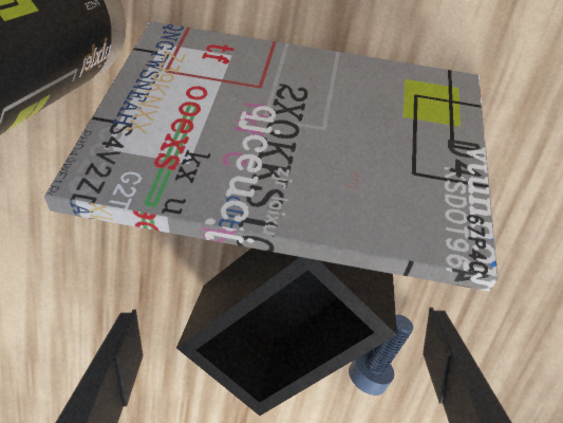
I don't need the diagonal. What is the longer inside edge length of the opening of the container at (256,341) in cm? 7
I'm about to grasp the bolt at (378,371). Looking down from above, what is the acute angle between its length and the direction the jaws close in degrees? 69
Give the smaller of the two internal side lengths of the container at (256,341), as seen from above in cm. 4
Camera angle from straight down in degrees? 31
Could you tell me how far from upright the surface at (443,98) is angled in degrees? 22
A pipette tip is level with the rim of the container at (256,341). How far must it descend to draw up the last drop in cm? 4
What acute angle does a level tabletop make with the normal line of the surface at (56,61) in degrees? 0
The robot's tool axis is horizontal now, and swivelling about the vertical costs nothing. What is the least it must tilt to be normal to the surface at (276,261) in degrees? 0
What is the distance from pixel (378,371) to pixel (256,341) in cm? 7
